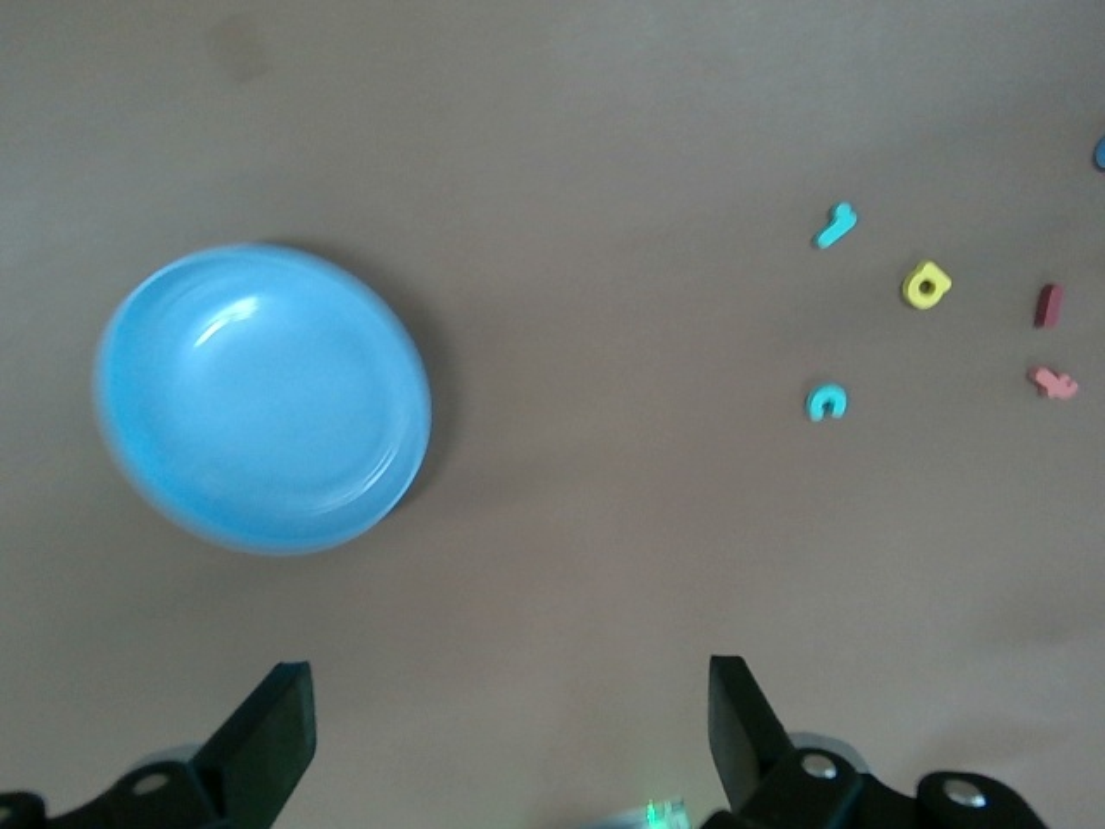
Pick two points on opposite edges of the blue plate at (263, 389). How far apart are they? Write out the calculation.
Real size ≈ 19.8 cm
Opposite edges: (145, 280), (382, 517)
Size in pixels = √((382 - 145)² + (517 - 280)²) = 335 px
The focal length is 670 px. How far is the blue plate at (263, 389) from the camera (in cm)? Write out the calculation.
Distance from the camera = focal length × real size / size in pixels = 670 × 19.8 / 335 = 39.6 cm
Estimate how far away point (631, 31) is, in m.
0.369
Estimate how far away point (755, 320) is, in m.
0.432
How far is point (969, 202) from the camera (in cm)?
41.3
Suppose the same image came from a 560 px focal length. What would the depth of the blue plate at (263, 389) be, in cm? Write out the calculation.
Distance from the camera = focal length × real size / size in pixels = 560 × 19.8 / 335 = 33.1 cm
